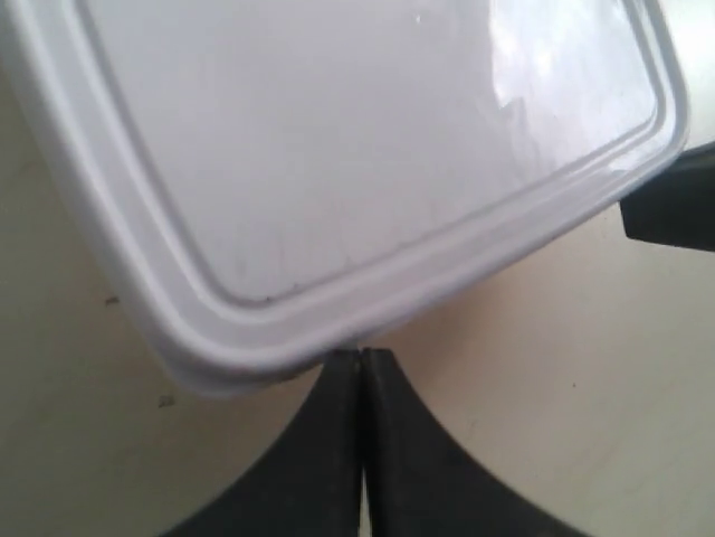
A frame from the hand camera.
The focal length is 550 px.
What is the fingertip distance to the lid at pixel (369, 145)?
0.065 metres
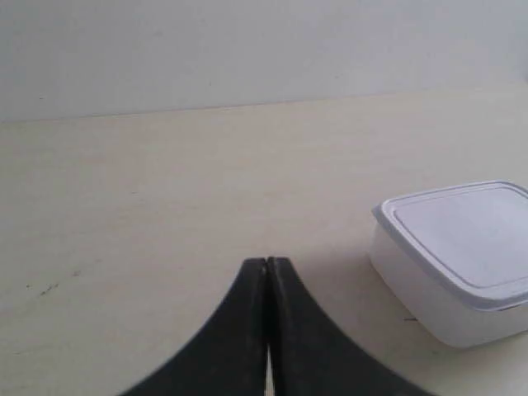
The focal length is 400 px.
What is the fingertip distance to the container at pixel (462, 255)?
0.266 metres
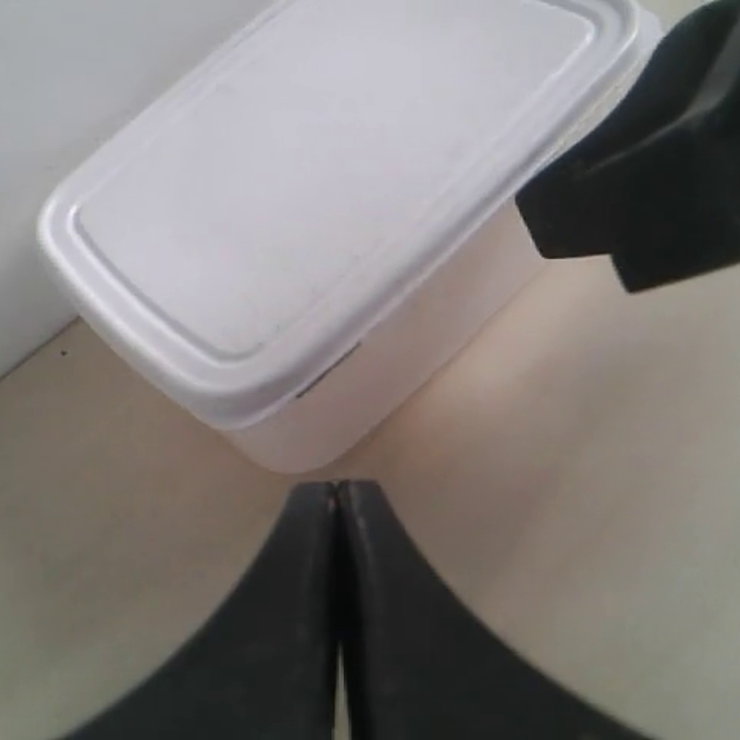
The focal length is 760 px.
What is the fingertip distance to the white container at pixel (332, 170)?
0.136 metres
